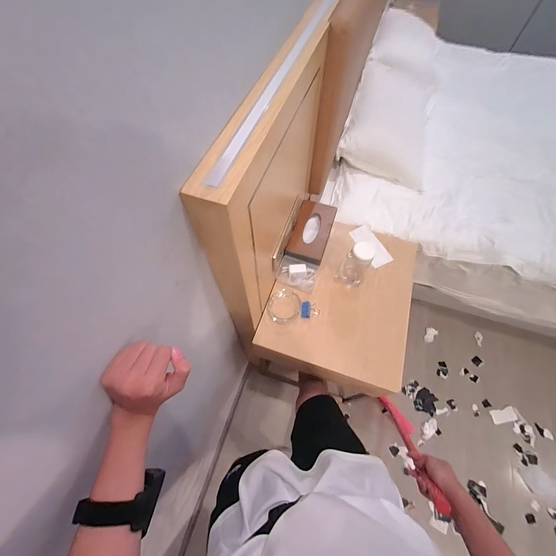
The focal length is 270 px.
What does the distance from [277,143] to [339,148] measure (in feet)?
2.356

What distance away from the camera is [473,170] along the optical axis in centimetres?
122.5

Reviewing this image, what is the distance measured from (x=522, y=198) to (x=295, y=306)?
1.054 m

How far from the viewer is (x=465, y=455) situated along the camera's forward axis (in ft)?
4.004

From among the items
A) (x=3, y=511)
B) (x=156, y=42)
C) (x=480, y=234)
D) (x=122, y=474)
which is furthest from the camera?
(x=480, y=234)

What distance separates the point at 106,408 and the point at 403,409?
1363 mm

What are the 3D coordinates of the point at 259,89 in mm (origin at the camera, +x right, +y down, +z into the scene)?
(-33, -335, 476)

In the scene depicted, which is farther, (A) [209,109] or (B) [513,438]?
(B) [513,438]

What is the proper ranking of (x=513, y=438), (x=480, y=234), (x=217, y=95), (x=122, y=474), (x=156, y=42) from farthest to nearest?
(x=513, y=438) → (x=480, y=234) → (x=217, y=95) → (x=156, y=42) → (x=122, y=474)

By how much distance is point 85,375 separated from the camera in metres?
0.300

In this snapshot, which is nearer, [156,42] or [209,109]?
[156,42]

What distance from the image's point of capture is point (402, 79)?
1402mm

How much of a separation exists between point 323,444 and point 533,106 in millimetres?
1913

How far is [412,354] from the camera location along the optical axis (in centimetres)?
147.6

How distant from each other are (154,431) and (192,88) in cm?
73.6

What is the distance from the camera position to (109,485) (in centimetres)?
31.1

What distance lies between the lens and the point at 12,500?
0.246 meters

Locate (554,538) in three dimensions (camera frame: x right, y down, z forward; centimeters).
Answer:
(114.7, 108.0, 111.2)

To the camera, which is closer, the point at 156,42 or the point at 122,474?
the point at 122,474

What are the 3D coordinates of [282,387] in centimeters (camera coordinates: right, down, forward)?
(2.1, 52.6, 128.3)

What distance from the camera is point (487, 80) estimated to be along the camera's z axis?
4.871ft

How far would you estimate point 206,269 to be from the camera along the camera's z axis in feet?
1.634

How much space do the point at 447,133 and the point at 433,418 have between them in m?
1.396
